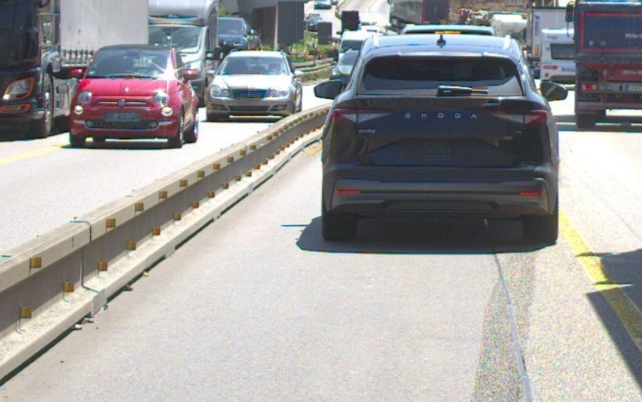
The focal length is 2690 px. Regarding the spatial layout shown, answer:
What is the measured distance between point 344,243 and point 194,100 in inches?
759

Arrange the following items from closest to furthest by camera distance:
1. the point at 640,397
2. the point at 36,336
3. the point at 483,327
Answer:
the point at 640,397, the point at 36,336, the point at 483,327

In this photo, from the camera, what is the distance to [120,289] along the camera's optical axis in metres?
15.5

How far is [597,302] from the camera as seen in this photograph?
53.1 ft

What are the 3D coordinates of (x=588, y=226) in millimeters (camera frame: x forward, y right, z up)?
(22698, 2262, -217)

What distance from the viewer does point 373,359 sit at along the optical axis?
43.2 feet

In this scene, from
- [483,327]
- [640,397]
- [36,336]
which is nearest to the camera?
[640,397]

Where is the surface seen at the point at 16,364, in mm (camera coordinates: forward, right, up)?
(11847, -1331, -707)

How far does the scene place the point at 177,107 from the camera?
39.4 meters

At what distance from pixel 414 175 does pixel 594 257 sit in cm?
144

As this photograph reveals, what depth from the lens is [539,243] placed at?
818 inches

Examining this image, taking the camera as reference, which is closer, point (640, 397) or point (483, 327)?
point (640, 397)

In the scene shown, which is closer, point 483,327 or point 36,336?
point 36,336

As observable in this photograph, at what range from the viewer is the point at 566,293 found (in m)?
16.8

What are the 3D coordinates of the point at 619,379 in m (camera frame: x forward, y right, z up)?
(12.43, 1.38, -0.82)

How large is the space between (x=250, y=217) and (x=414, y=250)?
12.0 feet

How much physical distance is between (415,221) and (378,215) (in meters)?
0.28

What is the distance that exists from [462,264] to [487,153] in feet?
3.08

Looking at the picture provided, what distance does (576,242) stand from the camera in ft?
65.8

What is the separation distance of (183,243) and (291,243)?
1.31 m

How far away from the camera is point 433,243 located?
2066 centimetres

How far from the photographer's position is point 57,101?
139 feet
